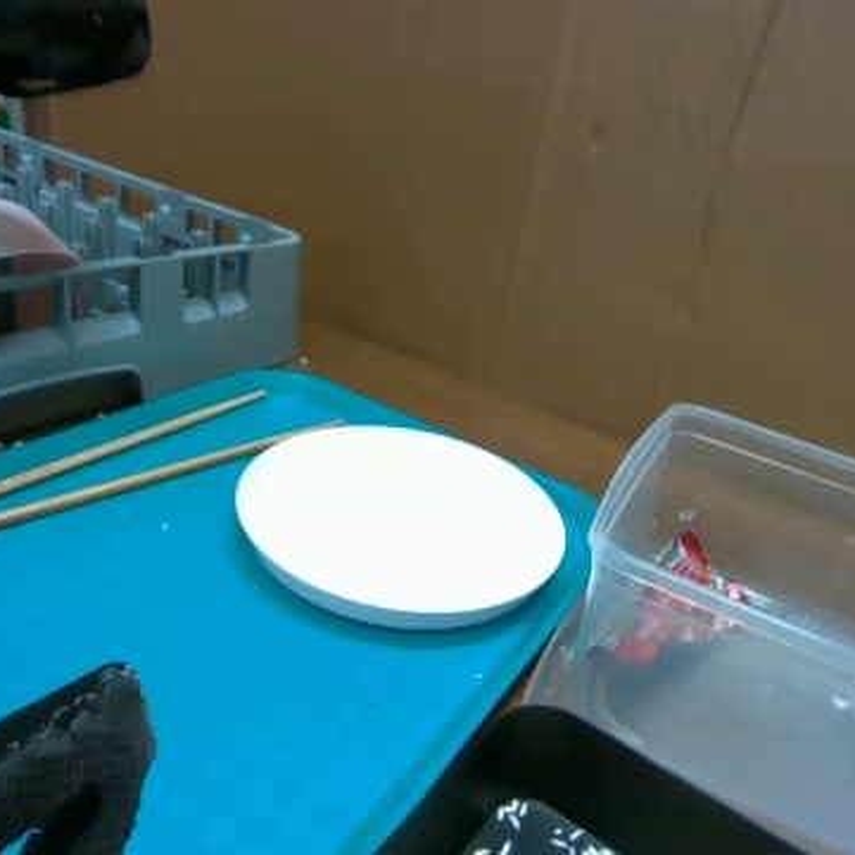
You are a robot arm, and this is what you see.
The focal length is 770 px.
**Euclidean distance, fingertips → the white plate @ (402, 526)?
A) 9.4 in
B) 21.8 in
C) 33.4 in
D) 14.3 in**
D

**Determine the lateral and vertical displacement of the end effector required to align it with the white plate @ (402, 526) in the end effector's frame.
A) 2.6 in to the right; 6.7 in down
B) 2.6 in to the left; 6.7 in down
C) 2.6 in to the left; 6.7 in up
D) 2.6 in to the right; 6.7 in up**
B

